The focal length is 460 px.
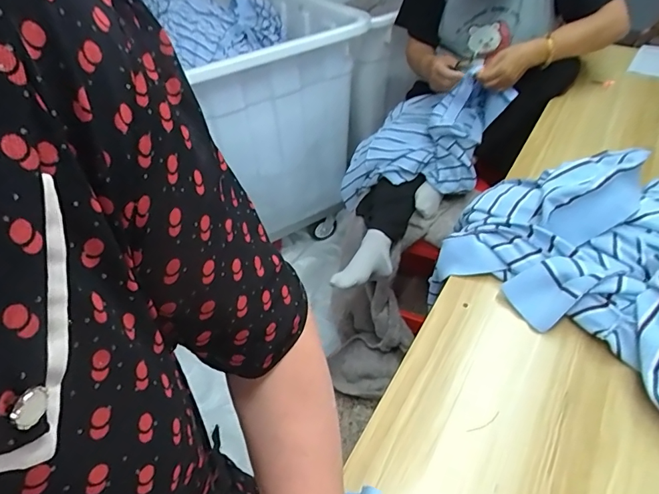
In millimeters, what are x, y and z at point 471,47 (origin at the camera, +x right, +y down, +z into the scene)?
(370, -520, 1195)

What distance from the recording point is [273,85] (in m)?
1.286

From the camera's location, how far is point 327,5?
1394 millimetres

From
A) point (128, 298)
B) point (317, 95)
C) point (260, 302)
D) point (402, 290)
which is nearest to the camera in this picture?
point (128, 298)

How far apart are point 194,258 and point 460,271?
557 millimetres

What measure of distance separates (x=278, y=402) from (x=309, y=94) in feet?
3.808

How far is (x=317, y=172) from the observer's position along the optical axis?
4.954 ft

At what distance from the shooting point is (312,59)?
122.5 cm

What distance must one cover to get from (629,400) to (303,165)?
44.55 inches

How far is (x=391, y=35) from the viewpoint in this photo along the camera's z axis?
1.397 meters

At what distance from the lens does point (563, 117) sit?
3.203 ft

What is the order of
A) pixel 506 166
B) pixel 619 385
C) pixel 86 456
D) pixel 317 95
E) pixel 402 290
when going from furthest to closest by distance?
pixel 402 290, pixel 317 95, pixel 506 166, pixel 619 385, pixel 86 456

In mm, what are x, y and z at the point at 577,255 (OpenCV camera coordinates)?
(334, 11, 618)

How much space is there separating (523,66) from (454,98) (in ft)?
0.520

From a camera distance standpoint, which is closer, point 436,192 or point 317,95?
point 436,192

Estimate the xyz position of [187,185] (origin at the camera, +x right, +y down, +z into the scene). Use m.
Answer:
(-0.065, -0.028, 0.210)

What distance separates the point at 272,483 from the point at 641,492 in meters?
0.404

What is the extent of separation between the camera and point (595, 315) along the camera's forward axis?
1.895 ft

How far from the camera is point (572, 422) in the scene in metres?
0.525

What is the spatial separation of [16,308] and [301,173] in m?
1.393

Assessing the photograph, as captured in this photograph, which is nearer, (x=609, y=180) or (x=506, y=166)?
(x=609, y=180)

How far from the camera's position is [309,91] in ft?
4.286

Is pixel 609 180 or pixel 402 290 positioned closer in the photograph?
pixel 609 180
